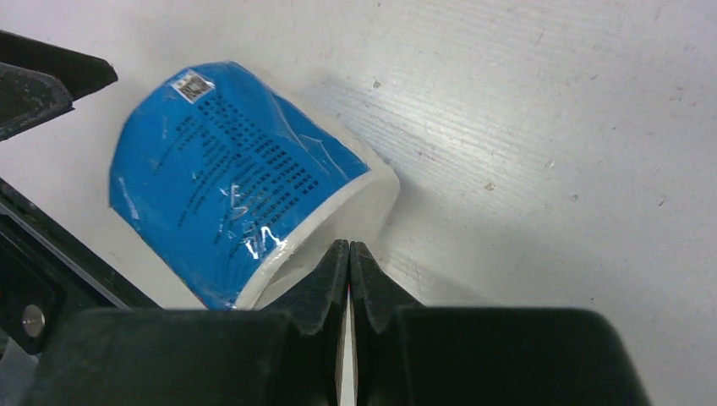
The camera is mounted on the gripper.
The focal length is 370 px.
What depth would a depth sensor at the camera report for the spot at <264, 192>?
Depth: 14.0 cm.
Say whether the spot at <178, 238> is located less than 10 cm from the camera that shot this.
no
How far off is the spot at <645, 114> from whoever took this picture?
That's 18.3 cm.
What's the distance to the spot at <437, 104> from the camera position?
22.0 cm, roughly.
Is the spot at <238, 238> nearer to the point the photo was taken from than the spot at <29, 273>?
yes
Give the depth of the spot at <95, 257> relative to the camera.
Its depth is about 32.1 cm.
